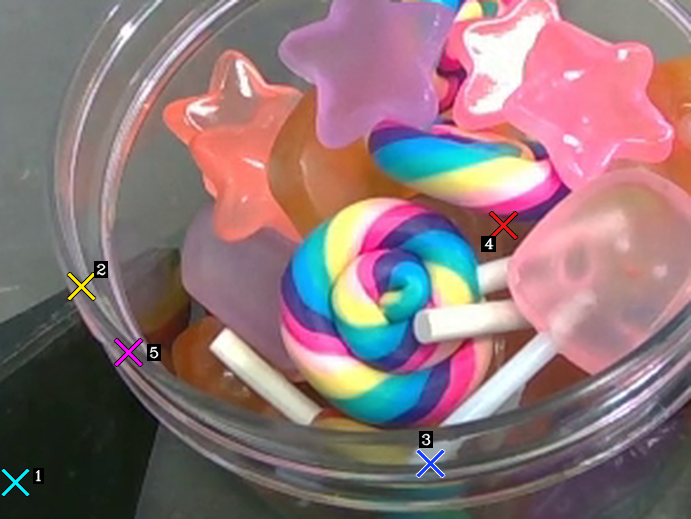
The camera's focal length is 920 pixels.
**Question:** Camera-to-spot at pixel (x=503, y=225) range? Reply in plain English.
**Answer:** Its depth is about 10.8 cm.

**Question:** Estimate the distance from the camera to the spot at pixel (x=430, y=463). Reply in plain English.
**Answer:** Maybe 9.0 cm.

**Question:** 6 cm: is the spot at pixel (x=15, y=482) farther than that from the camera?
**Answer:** yes

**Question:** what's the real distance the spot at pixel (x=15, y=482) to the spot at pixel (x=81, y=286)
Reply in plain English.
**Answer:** Just about 2.2 cm.

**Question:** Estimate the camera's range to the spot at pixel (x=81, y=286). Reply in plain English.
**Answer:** Its depth is about 11.1 cm.

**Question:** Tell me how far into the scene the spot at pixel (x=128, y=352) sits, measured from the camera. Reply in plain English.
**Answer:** 10.6 cm or so.

